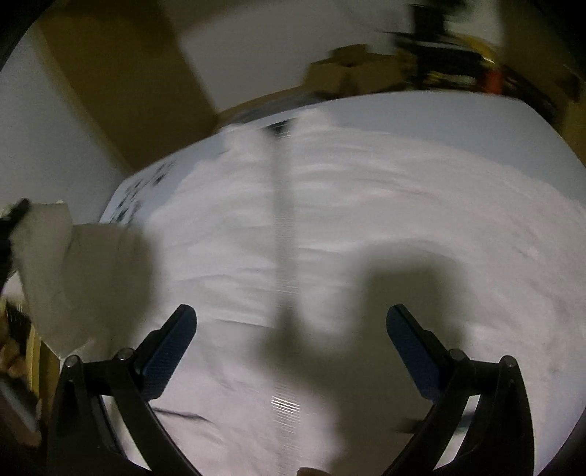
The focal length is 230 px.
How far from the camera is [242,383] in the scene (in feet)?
0.505

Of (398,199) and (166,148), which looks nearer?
(398,199)

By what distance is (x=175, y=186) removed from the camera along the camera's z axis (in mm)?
420

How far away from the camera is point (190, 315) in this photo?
100 millimetres

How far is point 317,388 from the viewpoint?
5.47 inches

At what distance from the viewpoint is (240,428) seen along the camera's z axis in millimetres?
137

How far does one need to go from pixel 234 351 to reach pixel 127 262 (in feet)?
0.849

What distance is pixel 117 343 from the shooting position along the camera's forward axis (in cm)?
21.9

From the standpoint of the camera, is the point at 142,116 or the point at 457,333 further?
the point at 142,116

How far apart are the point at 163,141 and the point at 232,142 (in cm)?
89.2

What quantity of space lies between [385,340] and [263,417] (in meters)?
0.112

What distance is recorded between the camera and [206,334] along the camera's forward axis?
0.644 feet

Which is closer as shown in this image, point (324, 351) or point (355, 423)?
point (355, 423)

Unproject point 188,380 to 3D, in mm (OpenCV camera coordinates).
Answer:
(-98, 131, 165)

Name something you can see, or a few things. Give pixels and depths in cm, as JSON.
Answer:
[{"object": "white table", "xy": [440, 114], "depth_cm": 29.1}, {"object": "large white garment", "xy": [366, 220], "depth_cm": 21.7}]

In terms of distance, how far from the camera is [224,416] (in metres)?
0.145

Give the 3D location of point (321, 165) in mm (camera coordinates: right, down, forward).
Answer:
(37, -96, 274)

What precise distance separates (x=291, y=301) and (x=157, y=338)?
0.456ft
